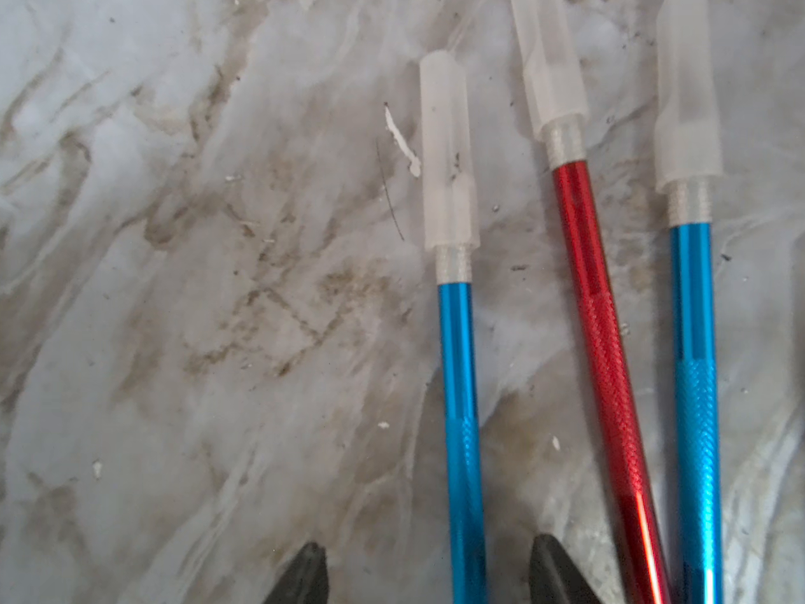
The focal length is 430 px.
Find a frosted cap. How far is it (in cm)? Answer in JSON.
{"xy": [445, 148], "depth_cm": 10.2}
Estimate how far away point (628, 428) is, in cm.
9.2
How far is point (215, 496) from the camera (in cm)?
10.7
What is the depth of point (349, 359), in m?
0.10
